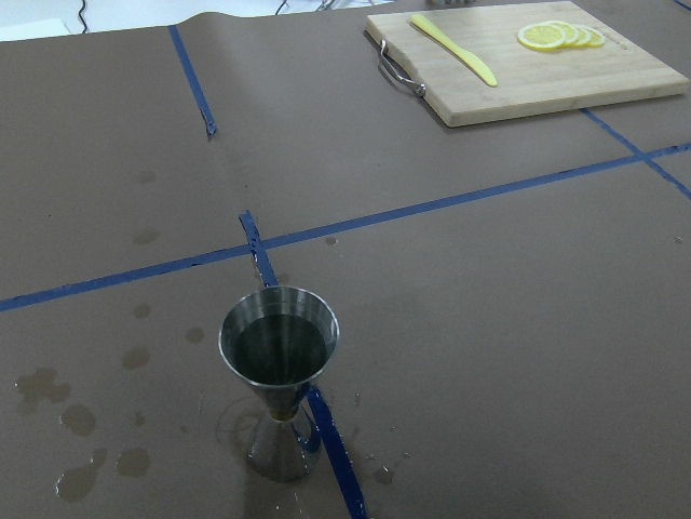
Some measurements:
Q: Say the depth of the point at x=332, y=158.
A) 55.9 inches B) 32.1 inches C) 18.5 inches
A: C
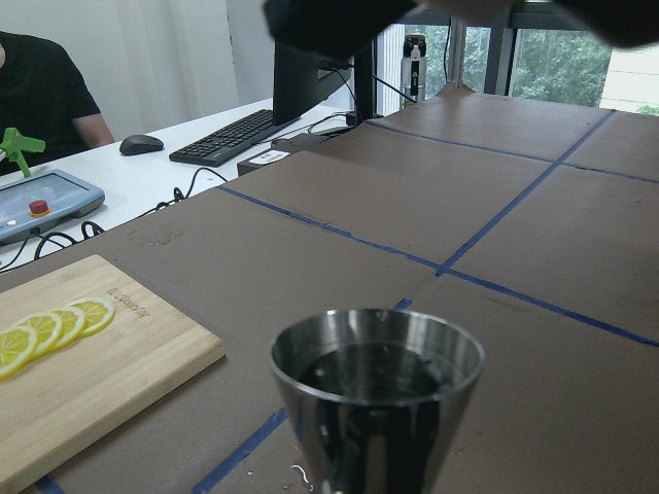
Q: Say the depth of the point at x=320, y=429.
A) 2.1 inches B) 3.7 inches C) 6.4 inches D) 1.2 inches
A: B
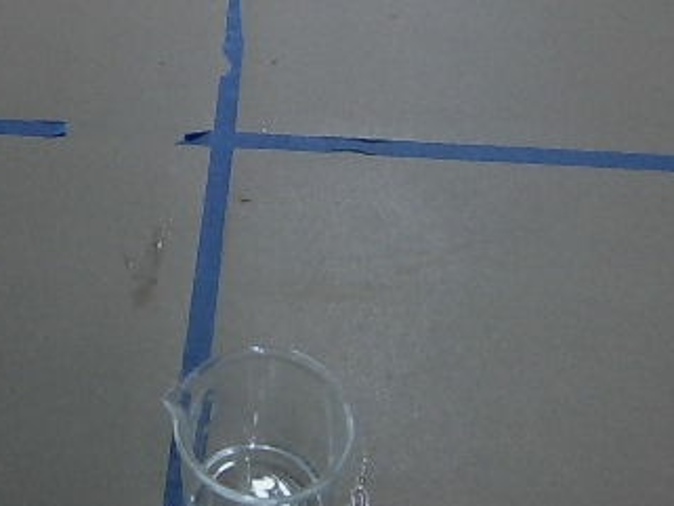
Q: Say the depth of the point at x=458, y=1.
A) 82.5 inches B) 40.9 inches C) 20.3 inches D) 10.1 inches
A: C
